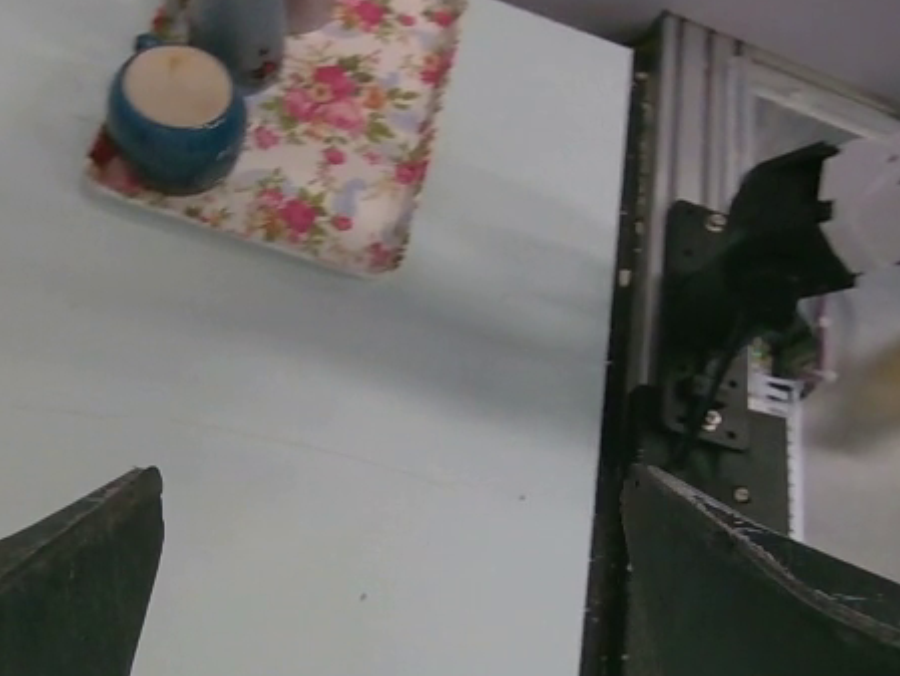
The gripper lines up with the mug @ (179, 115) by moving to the left.
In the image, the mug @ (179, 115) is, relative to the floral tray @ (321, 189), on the left.
